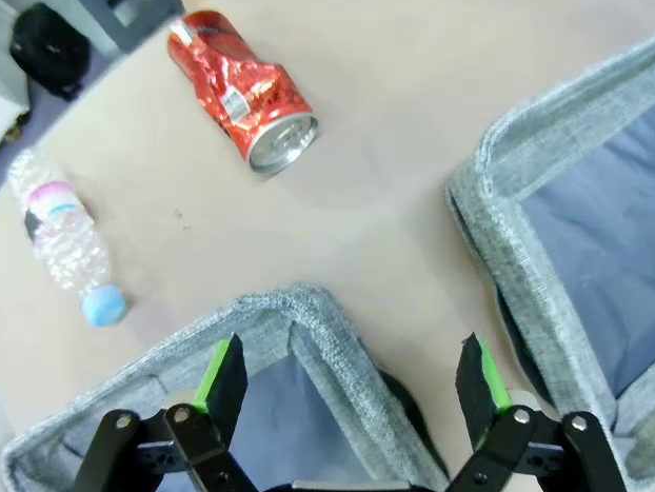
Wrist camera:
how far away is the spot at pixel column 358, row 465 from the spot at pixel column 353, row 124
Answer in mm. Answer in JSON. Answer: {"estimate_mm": 224}
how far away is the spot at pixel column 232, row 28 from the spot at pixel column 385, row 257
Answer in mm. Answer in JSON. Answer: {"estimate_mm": 194}
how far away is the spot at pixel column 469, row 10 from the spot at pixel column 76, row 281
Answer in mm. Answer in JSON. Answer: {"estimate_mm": 354}
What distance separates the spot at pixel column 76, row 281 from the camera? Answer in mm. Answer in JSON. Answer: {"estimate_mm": 227}
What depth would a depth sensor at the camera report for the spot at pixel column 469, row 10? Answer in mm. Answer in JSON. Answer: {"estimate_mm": 243}
